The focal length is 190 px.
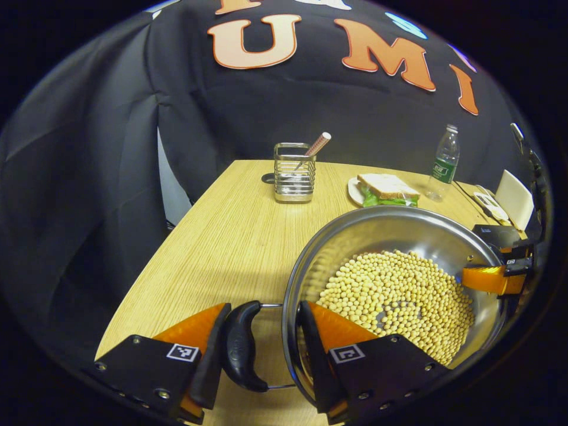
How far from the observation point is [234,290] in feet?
0.596

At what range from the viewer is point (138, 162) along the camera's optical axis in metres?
0.463

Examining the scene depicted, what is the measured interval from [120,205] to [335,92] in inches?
30.03

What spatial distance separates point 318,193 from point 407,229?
203 mm

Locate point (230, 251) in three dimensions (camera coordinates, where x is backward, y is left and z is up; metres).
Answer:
(-0.232, 0.069, -0.058)

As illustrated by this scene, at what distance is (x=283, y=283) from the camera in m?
0.193

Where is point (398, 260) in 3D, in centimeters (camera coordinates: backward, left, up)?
(-19.9, -14.7, -6.7)

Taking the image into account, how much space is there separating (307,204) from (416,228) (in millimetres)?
193

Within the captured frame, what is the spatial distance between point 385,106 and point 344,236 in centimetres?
52.8

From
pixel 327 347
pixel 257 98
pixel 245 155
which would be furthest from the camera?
pixel 245 155

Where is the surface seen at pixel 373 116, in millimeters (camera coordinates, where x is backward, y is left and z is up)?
(-457, -285, 332)

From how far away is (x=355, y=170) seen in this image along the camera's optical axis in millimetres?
490

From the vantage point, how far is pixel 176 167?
0.674 meters

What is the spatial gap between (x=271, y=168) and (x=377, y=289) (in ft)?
1.371

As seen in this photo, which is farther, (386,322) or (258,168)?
(258,168)

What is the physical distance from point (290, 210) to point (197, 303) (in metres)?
0.218

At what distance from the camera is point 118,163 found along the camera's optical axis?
38.7 cm

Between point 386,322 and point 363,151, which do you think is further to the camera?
point 363,151

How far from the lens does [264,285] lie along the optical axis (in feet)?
0.621

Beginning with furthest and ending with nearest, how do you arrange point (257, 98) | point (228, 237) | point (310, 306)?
point (257, 98)
point (228, 237)
point (310, 306)

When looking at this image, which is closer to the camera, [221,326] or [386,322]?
[221,326]

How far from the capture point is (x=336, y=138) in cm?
52.9

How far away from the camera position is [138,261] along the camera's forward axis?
507 mm
